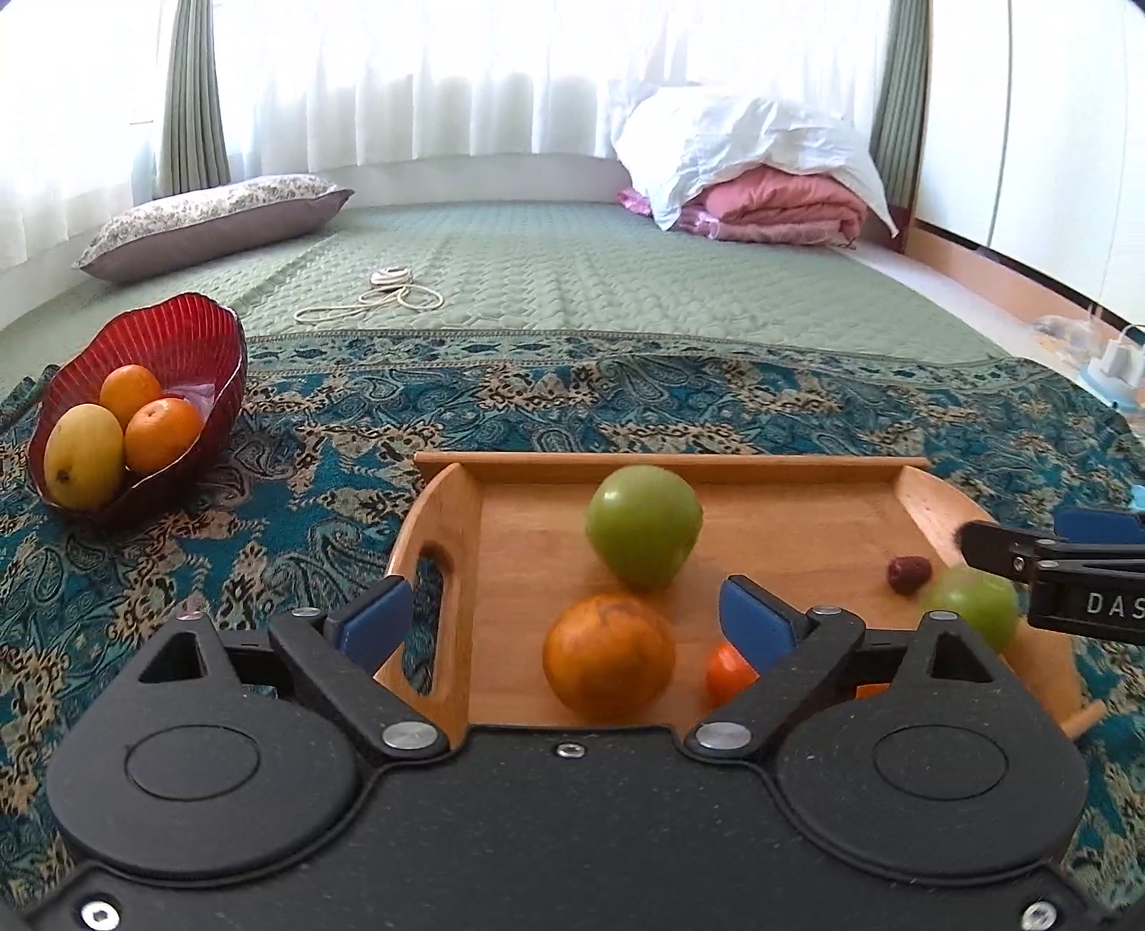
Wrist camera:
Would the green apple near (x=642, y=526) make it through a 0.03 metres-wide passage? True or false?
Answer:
False
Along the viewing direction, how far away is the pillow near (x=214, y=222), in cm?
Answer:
Depth: 90.4 centimetres.
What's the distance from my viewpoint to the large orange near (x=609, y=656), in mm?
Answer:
About 184 millimetres from the camera.
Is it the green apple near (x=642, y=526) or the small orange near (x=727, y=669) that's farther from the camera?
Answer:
Looks like the green apple.
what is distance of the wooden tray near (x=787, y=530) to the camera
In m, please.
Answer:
Close to 0.313 metres.
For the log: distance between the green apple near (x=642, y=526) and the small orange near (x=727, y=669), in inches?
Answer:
3.1 inches
